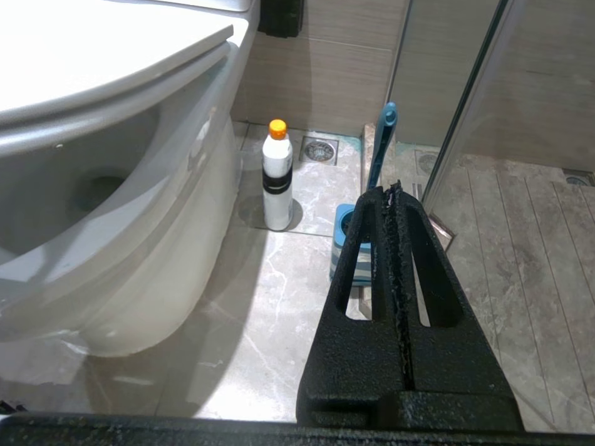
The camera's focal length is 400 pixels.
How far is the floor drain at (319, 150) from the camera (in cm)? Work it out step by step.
Real size ≈ 9.8 cm
Endpoints: (302, 148), (336, 153)
Size in pixels = sqrt((336 - 302)^2 + (153 - 148)^2) = 34 px
Distance from the camera = focal length * real size / size in pixels = 400 * 9.8 / 34 = 115.3 cm
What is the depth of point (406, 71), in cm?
97.6
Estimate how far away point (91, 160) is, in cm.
68.3
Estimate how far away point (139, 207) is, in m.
0.45
